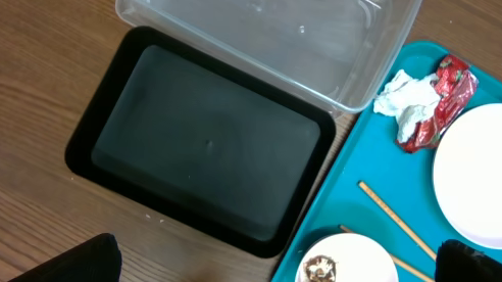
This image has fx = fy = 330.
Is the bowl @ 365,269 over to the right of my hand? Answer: Yes.
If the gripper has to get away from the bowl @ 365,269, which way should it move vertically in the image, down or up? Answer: Up.
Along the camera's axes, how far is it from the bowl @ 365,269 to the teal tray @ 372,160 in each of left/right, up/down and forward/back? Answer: 1.7 cm right, 12.9 cm up, 3.2 cm forward.
